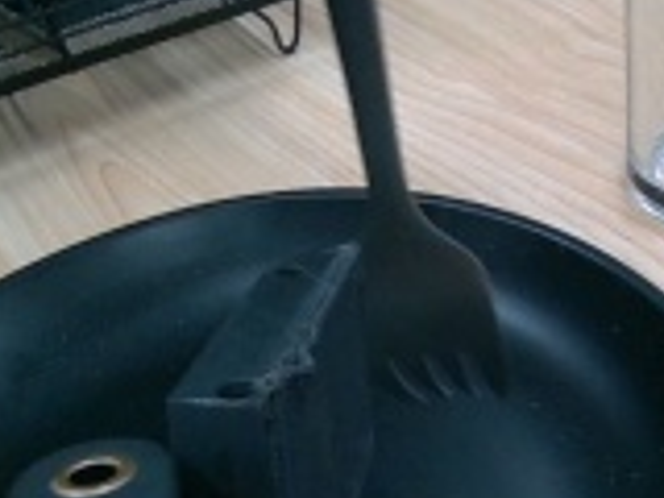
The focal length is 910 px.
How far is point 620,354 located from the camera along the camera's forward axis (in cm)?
19.6

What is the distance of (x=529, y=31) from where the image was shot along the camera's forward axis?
1.277 ft

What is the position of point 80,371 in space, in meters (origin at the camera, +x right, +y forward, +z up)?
(-0.060, 0.237, -0.031)

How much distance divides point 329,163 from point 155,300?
10.7 centimetres

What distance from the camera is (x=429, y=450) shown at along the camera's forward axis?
19.9cm

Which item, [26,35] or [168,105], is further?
[168,105]

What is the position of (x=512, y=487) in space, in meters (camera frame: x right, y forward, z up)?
(0.038, 0.187, -0.051)

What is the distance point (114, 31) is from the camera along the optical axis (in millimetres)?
423

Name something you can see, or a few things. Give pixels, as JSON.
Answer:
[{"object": "dark fork", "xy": [408, 234]}]

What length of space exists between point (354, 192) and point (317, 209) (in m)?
0.011

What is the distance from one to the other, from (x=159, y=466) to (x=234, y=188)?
0.264 metres

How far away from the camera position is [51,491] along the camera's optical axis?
0.070 m

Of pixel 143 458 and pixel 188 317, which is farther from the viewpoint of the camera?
pixel 188 317

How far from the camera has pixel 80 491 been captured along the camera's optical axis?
0.070 metres

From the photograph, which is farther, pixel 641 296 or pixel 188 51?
pixel 188 51

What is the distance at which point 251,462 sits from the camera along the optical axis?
0.239 ft

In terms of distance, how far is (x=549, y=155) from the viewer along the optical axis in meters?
0.313

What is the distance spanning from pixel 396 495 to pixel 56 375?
94 mm
